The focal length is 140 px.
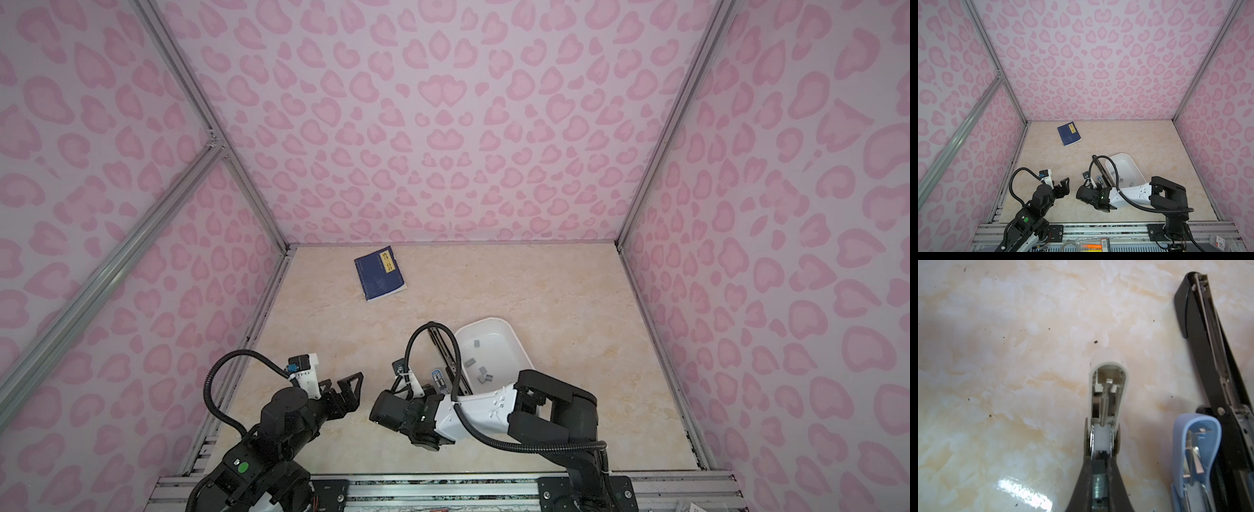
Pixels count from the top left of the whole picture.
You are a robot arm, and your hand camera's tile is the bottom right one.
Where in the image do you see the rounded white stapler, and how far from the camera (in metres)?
[1107, 382], 0.074 metres

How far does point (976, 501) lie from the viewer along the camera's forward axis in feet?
0.38

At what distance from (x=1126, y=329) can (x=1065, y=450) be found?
0.13 meters

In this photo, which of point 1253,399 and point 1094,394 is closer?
point 1094,394

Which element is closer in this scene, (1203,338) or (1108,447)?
(1108,447)

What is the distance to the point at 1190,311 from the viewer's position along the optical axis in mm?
139

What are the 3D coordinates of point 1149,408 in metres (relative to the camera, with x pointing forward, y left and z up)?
(0.131, -0.062, -0.021)

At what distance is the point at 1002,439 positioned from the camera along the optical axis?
0.13m

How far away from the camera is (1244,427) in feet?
0.32

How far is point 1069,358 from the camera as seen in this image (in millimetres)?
148

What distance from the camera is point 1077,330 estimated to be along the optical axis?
0.16 m

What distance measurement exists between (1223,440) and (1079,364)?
0.459 ft

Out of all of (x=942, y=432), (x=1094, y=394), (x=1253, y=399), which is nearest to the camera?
(x=1094, y=394)

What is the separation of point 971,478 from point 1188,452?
171 mm

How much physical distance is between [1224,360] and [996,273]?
26.3cm

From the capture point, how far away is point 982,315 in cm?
16.6

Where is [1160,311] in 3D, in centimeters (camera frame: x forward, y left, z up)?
(16.3, -9.1, 8.4)

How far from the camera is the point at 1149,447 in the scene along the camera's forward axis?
12.2 centimetres
